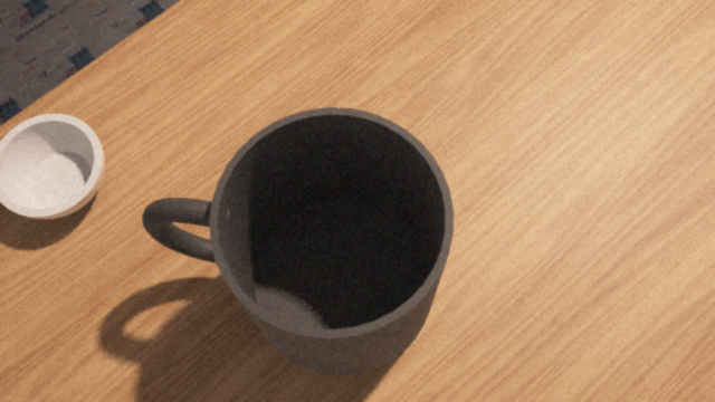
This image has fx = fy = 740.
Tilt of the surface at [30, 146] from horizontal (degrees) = 64
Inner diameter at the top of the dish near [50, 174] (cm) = 4.6
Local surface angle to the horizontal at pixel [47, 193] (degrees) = 0
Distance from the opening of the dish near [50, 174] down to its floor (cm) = 1.9
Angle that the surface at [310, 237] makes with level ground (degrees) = 0
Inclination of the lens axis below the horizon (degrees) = 69
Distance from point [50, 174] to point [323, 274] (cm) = 14.7
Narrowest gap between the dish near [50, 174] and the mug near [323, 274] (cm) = 5.1
